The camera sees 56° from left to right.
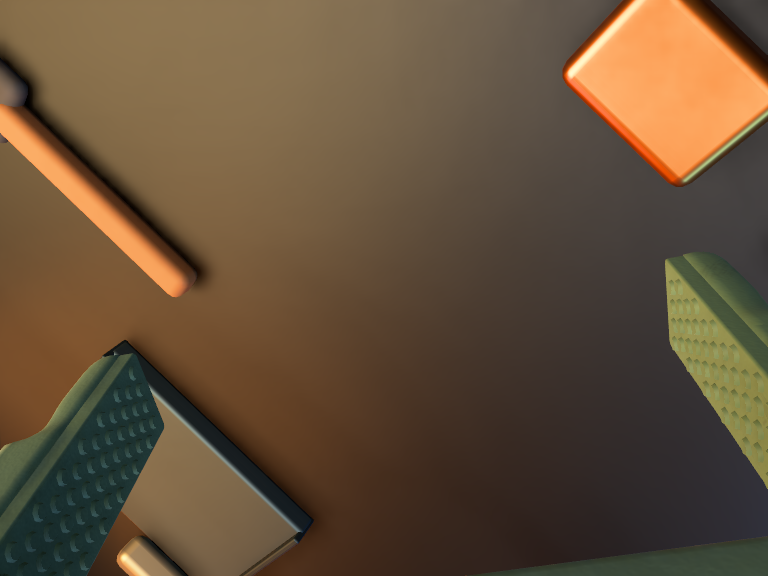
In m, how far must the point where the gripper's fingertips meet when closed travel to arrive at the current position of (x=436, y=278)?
0.297

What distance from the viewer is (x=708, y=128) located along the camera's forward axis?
315 millimetres

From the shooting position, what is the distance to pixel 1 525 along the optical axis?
107 mm

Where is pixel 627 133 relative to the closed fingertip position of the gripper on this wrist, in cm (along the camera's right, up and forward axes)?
(10.9, 8.4, 17.9)

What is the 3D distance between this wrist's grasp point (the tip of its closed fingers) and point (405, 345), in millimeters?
330

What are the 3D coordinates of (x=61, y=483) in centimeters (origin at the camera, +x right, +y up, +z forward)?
(-5.4, -3.3, 12.0)

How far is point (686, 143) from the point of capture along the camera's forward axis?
32.2 centimetres

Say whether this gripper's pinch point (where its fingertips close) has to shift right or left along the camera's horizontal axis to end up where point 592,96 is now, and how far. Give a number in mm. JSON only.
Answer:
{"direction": "right", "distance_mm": 93}

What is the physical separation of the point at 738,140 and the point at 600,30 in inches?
3.05

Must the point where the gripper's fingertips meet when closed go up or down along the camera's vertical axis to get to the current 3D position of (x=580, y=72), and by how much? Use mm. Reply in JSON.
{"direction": "up", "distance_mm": 111}

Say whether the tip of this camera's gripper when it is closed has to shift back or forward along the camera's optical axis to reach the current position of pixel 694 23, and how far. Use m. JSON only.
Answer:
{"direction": "forward", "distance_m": 0.148}

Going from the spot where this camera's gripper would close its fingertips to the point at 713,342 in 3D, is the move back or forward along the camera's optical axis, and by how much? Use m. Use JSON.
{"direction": "back", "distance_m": 0.031}

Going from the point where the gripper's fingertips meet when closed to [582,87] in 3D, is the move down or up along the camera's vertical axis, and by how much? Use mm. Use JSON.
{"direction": "up", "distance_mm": 105}

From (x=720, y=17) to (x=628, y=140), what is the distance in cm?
6.2

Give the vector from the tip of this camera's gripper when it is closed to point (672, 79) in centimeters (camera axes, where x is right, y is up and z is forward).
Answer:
(12.3, 10.3, 16.1)

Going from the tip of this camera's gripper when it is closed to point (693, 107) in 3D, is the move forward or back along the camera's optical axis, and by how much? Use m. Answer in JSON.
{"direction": "forward", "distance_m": 0.162}

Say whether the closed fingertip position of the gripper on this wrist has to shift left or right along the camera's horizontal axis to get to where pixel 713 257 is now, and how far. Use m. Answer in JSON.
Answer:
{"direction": "right", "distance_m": 0.060}

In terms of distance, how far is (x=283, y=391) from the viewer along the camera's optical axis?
1.812 feet

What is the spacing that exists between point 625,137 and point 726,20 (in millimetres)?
62

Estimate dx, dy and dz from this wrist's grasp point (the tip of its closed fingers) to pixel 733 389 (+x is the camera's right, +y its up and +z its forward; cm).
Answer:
(5.3, -0.4, -3.7)
